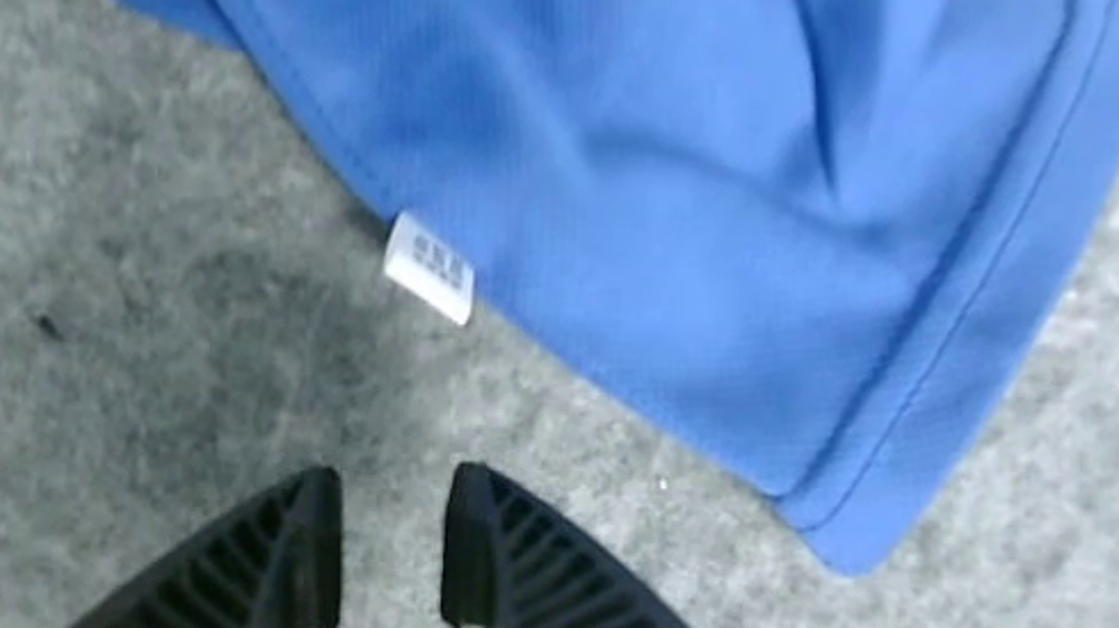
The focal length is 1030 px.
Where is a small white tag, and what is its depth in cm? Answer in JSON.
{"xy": [430, 268], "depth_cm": 16.5}
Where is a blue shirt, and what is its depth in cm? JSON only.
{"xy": [631, 53], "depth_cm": 17.9}
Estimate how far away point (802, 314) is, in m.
0.17
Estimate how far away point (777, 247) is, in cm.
17.5
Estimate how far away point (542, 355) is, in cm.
16.9
